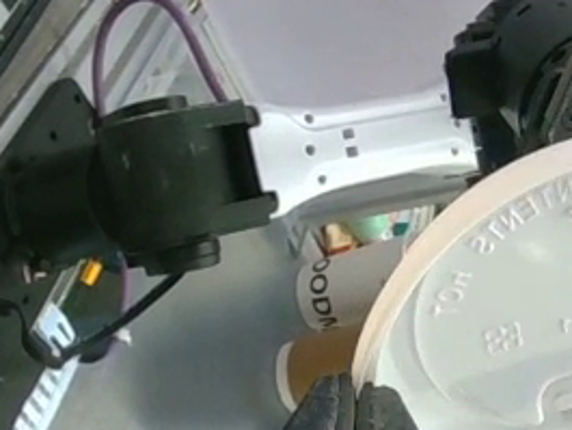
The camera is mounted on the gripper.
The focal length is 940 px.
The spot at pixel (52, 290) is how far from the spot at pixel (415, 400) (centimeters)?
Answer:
Close to 43.6 cm.
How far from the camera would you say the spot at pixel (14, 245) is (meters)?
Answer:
Roughly 0.530 m from the viewpoint.
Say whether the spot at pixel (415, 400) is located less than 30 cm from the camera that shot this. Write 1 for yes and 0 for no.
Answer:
1
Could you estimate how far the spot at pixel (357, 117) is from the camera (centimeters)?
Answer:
53.6 cm.
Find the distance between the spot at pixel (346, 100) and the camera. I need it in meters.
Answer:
It's roughly 0.839 m from the lens.
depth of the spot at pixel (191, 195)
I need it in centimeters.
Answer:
Its depth is about 47.1 cm.
